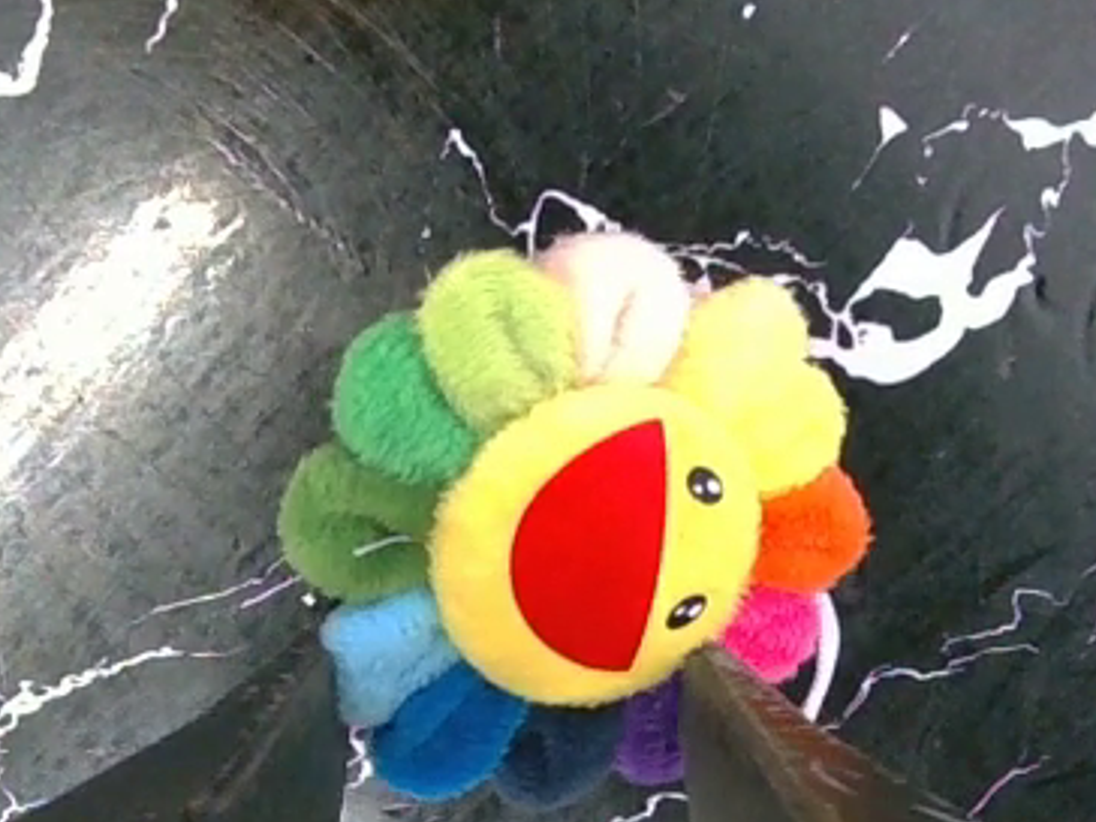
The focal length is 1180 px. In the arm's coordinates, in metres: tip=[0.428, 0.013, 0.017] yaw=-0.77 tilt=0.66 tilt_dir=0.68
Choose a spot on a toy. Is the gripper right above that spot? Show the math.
Toy: at (576, 480)
Where the gripper would land: (522, 666)
Offset right in the image ~ 0.003 m
Offset up in the image ~ 0.027 m
Image right, in the arm's axes = (cos(yaw), sin(yaw)) = (cos(-0.77), sin(-0.77)) = (0.718, -0.696)
Image up, in the arm's axes = (-sin(yaw), cos(yaw)) = (0.696, 0.718)
Move = offset right * image right + offset up * image up = 0.003 * (0.718, -0.696) + 0.027 * (0.696, 0.718) = (0.021, 0.017) m
New position = tip + move = (0.428, 0.013) + (0.021, 0.017) = (0.449, 0.030) m
Distance to move = sqrt(0.021**2 + 0.017**2) = 0.027 m
Lined up (within 0.02 m)? 0.027 >= 0.02, so no
